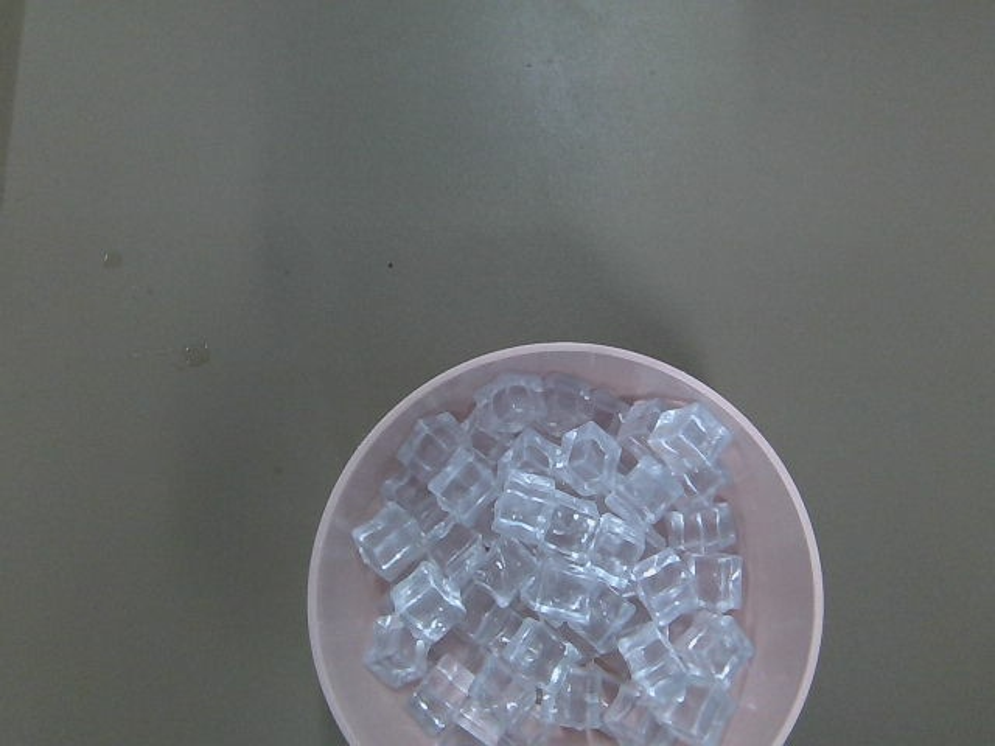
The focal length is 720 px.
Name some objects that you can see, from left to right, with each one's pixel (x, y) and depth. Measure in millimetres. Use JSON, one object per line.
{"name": "clear plastic ice cube", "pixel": [389, 543], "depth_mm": 312}
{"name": "clear plastic ice cube", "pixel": [394, 655], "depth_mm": 314}
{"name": "clear plastic ice cube", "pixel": [429, 605], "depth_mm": 310}
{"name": "clear plastic ice cube", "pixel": [431, 442], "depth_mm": 319}
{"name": "clear plastic ice cube", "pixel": [436, 701], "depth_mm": 318}
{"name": "clear plastic ice cube", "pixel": [460, 550], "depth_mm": 320}
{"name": "clear plastic ice cube", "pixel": [464, 487], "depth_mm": 318}
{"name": "clear plastic ice cube", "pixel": [499, 695], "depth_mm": 318}
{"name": "clear plastic ice cube", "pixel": [507, 564], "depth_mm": 316}
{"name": "clear plastic ice cube", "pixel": [509, 403], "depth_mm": 319}
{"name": "clear plastic ice cube", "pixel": [523, 512], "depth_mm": 312}
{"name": "clear plastic ice cube", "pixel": [590, 457], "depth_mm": 318}
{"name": "clear plastic ice cube", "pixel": [617, 544], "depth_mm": 314}
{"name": "clear plastic ice cube", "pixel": [653, 662], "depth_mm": 314}
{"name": "clear plastic ice cube", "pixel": [664, 585], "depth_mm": 318}
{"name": "clear plastic ice cube", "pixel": [691, 437], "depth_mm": 294}
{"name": "clear plastic ice cube", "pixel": [701, 717], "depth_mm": 306}
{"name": "clear plastic ice cube", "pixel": [714, 645], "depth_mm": 313}
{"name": "clear plastic ice cube", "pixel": [719, 577], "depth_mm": 325}
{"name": "pink bowl", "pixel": [782, 611], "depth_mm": 299}

